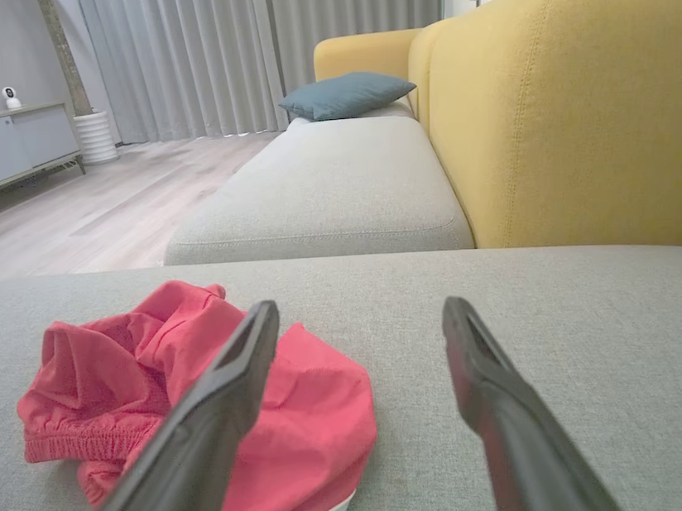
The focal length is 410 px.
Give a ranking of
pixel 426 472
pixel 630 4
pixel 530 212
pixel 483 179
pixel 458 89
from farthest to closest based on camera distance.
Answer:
pixel 458 89 → pixel 483 179 → pixel 530 212 → pixel 630 4 → pixel 426 472

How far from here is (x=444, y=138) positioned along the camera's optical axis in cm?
107.0

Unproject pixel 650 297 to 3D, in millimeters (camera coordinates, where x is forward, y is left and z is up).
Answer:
(367, -292, -39)

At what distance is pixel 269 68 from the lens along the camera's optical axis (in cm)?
365.3

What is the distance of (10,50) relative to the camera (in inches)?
113.42

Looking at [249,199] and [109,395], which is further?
[249,199]

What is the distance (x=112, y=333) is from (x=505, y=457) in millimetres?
250

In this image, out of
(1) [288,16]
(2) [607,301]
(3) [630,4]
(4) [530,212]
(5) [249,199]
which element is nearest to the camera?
(2) [607,301]

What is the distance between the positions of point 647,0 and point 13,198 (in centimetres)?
322.8

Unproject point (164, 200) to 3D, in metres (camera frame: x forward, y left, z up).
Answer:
(2.196, 0.932, 0.289)

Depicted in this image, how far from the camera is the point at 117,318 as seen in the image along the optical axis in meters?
0.254

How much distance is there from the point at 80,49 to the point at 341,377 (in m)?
4.354

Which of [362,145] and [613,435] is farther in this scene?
[362,145]

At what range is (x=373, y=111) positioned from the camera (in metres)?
1.850

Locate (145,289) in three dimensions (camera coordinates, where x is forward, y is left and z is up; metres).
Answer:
(0.491, 0.234, -0.041)

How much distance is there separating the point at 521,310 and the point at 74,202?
2614 millimetres

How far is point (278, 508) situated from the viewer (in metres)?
0.202

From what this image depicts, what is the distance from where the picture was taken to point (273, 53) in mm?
3600

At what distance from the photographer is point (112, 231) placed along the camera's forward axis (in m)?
1.839

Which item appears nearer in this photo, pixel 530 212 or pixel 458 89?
pixel 530 212

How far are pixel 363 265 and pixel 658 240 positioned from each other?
44.7 centimetres

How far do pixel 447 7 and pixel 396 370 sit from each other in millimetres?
3367

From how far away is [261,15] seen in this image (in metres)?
3.486
